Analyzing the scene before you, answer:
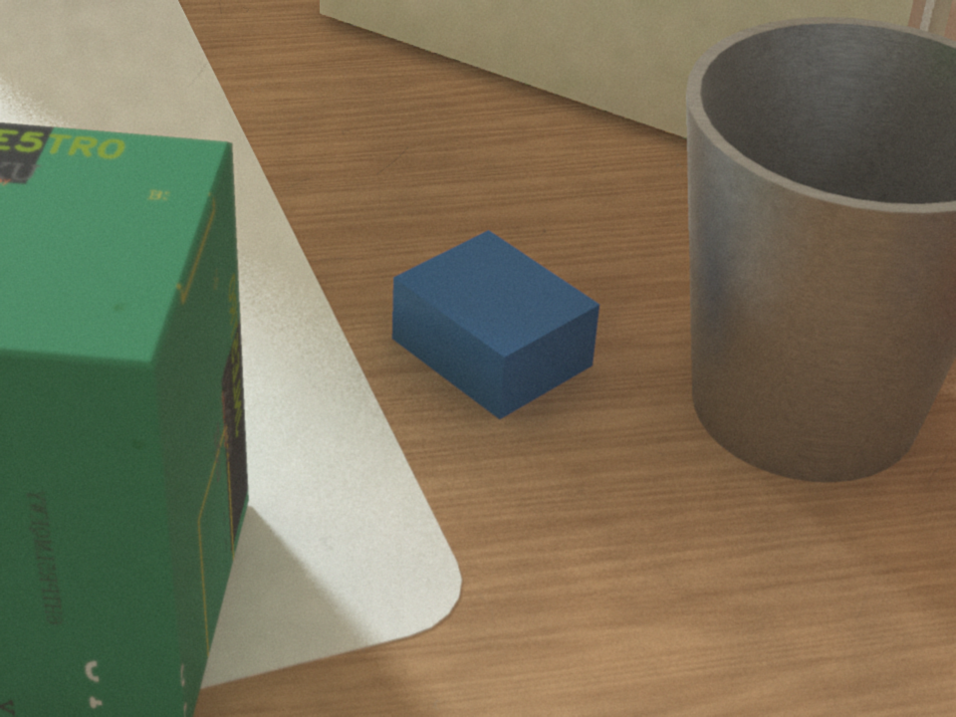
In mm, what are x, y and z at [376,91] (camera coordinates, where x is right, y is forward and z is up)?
(-31, 541, 81)

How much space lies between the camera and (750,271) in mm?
380

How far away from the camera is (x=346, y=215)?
1.608 ft

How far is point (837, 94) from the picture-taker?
0.421m

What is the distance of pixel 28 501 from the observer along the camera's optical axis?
1.017ft

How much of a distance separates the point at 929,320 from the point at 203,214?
0.519ft

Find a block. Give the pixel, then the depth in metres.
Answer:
[494, 323], 0.425 metres

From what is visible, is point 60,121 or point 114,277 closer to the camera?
point 114,277

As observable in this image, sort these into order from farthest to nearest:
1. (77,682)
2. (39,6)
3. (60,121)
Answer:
(39,6) > (60,121) > (77,682)

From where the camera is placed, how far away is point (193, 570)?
33.9 centimetres

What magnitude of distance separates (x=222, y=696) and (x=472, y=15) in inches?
10.02

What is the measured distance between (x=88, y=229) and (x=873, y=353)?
6.70 inches

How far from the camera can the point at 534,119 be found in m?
0.533

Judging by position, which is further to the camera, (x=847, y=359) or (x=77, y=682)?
(x=847, y=359)

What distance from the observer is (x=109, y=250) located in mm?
311

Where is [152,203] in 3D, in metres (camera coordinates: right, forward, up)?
(-0.059, 0.322, 0.028)

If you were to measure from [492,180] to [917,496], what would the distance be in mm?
158

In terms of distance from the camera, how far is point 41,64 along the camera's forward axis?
543mm
